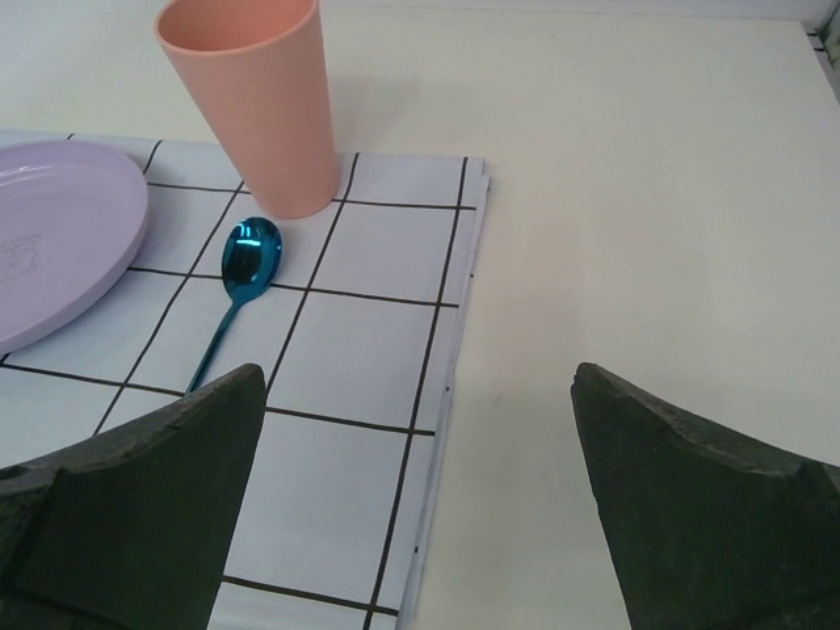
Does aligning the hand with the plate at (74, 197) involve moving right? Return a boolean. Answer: false
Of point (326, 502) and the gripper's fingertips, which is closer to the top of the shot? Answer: the gripper's fingertips
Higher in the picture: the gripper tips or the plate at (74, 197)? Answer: the plate at (74, 197)
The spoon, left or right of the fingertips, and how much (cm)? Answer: left 10.2
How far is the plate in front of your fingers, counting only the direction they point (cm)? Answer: 22.6
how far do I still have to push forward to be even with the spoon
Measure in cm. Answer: 14.5
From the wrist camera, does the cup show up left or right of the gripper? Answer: left
